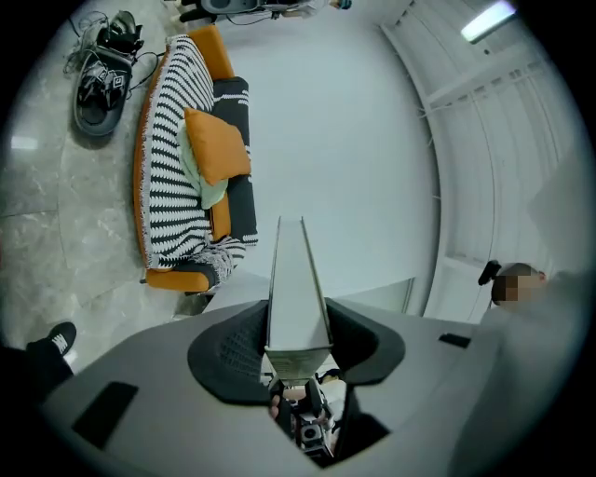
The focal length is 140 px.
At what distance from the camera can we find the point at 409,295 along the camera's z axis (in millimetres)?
1582

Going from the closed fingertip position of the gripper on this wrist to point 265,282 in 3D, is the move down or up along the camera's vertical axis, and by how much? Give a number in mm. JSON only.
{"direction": "down", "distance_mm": 388}

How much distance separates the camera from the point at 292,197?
3.718 ft

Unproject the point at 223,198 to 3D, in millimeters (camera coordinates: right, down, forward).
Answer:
(-499, -240, 875)

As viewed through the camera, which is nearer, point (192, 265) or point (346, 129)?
point (192, 265)

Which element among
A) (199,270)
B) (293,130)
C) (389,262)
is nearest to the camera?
(199,270)

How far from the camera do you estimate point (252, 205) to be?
1084 mm

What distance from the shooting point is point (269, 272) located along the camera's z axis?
3.983ft

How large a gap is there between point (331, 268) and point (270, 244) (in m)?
0.59

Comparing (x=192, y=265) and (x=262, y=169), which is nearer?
(x=192, y=265)

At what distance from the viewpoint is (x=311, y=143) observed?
1.08 m

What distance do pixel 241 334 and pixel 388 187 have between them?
5.040 feet

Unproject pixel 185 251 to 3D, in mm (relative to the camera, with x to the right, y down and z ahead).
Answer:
(-537, 82, 575)

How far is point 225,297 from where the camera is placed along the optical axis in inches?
40.82

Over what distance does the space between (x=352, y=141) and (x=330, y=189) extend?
522 millimetres

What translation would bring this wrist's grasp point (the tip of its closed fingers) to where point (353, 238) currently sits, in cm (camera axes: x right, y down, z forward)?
(50.8, -1.9, 111.7)

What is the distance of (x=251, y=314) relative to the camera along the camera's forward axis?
0.274 ft

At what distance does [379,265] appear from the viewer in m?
1.29

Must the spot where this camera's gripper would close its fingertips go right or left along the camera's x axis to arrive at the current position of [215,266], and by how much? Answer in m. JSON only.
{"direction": "left", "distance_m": 0.383}

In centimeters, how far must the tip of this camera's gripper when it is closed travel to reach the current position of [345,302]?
3.1

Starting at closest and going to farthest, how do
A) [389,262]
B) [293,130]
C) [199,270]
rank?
[199,270]
[293,130]
[389,262]

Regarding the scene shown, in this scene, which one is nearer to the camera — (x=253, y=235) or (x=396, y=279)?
(x=253, y=235)

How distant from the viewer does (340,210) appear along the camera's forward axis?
118.1cm

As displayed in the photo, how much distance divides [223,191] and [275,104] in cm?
95.2

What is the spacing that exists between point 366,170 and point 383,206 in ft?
1.22

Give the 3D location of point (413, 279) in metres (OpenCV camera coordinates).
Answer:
(1.529, 0.591, 1.493)

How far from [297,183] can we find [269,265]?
733 mm
